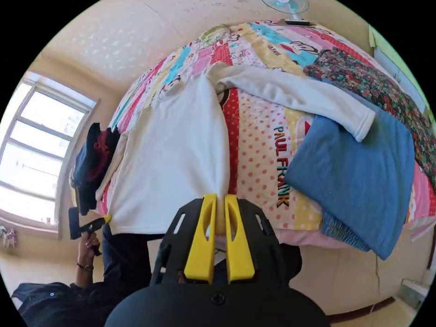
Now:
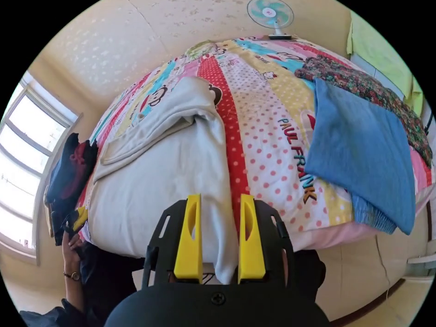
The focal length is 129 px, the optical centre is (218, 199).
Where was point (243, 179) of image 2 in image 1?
[234, 182]
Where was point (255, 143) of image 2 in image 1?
[249, 151]
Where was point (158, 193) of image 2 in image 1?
[173, 186]
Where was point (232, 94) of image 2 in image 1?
[238, 94]
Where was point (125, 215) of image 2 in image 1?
[147, 200]
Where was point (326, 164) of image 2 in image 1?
[302, 179]
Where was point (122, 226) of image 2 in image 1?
[144, 208]
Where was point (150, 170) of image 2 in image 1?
[167, 166]
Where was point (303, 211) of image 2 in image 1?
[274, 213]
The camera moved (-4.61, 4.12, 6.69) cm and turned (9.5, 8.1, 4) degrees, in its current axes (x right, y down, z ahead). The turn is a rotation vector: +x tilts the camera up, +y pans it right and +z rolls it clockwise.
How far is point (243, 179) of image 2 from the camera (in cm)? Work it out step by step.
Match in image 1: (234, 182)
Lens distortion: small
Corrected for the turn = (234, 182) rotated by (-9.5, -8.1, -4) degrees = (215, 203)
Disparity in x = 215 − 243 = -28 px
Pixels from centre = 215 − 218 = -3 px
Depth = (focal length × move right − pixels from centre × move ahead) / disparity = (129 × (-4.61) − (-3) × 6.69) / (-28) = (-594.69 − (-20.07)) / (-28) = -574.62 / (-28) = 20.5 cm
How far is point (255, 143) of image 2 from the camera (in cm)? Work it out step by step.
Match in image 1: (249, 151)
Lens distortion: too large to triangulate
Depth ≈ 21.8 cm
